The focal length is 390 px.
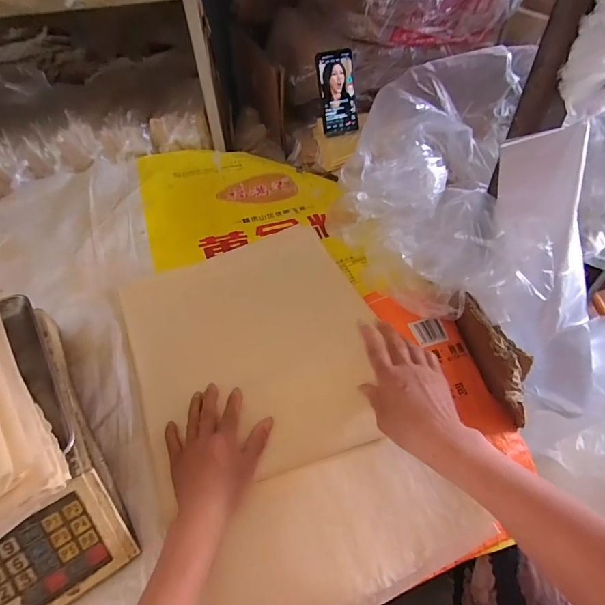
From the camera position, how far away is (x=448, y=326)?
552mm

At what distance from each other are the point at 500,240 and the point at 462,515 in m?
0.300

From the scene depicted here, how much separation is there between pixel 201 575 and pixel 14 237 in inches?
25.97

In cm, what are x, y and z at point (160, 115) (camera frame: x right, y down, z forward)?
(-31.1, -40.8, 84.8)

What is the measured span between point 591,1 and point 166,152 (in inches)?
30.19

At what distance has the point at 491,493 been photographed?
1.038ft

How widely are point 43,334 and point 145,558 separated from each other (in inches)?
10.97

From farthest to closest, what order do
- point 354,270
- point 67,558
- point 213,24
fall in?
point 213,24, point 354,270, point 67,558

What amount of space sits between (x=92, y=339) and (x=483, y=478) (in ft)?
1.675

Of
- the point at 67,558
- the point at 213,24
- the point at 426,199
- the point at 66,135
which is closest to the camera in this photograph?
the point at 67,558

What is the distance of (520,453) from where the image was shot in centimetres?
50.0

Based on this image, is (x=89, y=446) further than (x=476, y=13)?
No

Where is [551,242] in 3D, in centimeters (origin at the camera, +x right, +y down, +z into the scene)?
(26.4, -6.3, 41.2)

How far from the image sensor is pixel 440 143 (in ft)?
2.364

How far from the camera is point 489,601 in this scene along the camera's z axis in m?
0.436

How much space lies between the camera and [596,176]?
0.576 m

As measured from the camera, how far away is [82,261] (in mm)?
634

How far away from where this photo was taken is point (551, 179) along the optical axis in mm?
404

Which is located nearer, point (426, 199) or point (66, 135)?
point (426, 199)

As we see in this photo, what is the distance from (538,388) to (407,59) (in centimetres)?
72.9

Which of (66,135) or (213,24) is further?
(213,24)

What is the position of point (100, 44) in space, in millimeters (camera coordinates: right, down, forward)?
(-567, -726, 1091)

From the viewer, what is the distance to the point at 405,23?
803 mm
